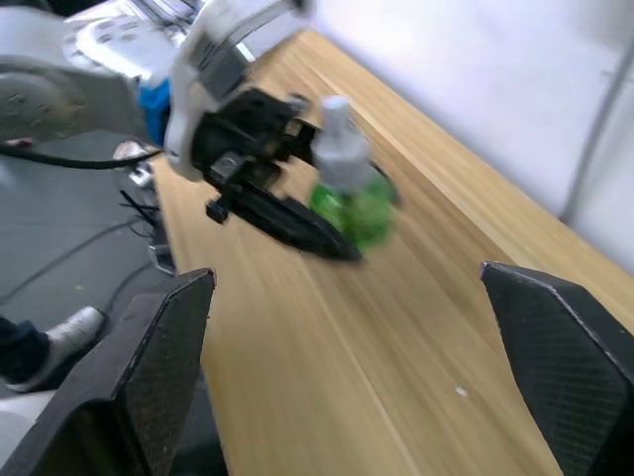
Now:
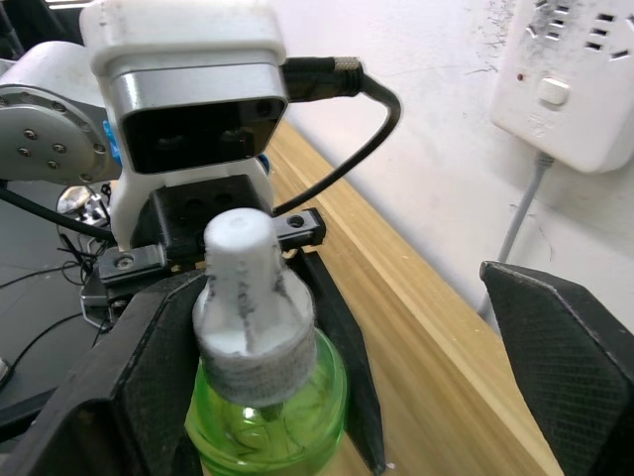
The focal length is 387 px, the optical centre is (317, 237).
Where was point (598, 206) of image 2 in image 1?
out of view
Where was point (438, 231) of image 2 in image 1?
[503, 128]
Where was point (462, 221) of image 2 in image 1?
[533, 110]
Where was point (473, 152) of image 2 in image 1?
[545, 13]
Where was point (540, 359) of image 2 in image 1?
on the gripper
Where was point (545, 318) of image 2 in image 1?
on the gripper
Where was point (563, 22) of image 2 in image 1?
out of view
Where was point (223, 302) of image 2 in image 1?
moved
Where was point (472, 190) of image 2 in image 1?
[545, 67]
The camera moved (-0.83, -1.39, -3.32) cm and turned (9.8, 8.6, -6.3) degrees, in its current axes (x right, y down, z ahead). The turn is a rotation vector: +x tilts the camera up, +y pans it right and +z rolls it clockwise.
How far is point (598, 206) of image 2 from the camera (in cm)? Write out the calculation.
Match in image 1: out of view, so can't triangulate
Estimated depth ≈ 23.8 cm
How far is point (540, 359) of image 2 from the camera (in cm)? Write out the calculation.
Match in image 1: it moves with the camera, so can't triangulate
Estimated depth ≈ 7.5 cm
